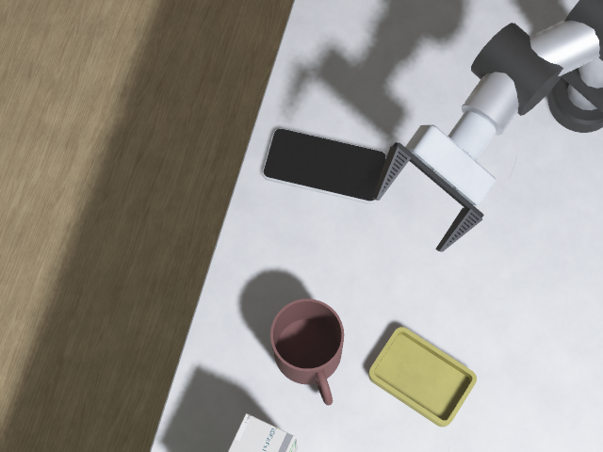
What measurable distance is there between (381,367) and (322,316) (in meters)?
0.099

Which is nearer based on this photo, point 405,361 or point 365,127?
point 405,361

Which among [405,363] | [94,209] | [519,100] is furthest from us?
[94,209]

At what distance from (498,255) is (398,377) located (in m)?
0.207

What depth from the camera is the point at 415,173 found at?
1317mm

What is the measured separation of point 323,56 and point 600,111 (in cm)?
37.8

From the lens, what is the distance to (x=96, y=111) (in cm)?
201.6

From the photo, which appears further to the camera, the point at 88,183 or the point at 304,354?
the point at 88,183

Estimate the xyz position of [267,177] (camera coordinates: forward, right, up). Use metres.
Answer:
(1.309, -0.045, 0.064)

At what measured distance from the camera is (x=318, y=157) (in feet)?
4.319

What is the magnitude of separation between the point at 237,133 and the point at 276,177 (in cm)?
70.7

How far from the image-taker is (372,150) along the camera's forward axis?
4.327ft

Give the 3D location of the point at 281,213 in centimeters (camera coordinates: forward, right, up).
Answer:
(130.2, -2.7, 1.7)

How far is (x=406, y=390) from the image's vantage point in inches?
48.30

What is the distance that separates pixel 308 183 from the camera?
1306 millimetres

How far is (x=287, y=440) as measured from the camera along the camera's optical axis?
3.497 feet

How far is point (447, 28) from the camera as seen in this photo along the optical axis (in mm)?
1382
